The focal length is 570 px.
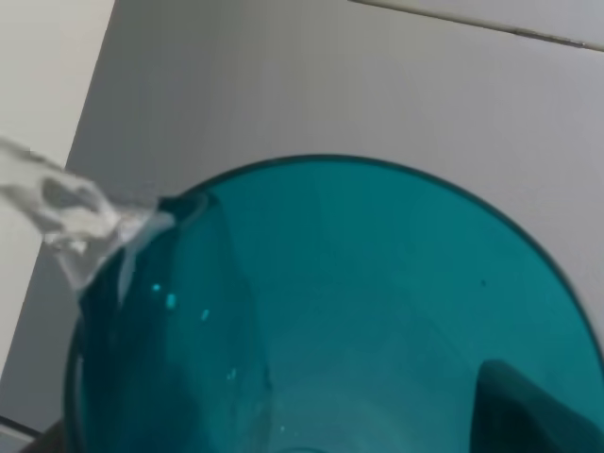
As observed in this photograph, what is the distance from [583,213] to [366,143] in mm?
142

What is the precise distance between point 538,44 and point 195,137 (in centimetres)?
23.6

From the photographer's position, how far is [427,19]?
38.1cm

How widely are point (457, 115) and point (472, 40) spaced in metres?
0.049

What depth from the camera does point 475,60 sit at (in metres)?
0.374

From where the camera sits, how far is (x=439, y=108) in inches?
14.96

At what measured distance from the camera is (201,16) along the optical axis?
16.13 inches

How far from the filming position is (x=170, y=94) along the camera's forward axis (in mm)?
416

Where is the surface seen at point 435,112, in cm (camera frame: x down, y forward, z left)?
(-7.6, 38.0, -8.7)

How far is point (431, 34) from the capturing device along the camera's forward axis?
1.249 ft

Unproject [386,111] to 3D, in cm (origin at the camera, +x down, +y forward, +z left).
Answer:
(-7.8, 39.0, -5.6)

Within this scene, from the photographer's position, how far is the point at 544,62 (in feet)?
1.190

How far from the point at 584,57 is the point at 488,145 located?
7.7 cm

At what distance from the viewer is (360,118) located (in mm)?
394

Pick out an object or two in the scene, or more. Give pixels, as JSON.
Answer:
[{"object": "teal tumbler", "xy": [378, 312]}]
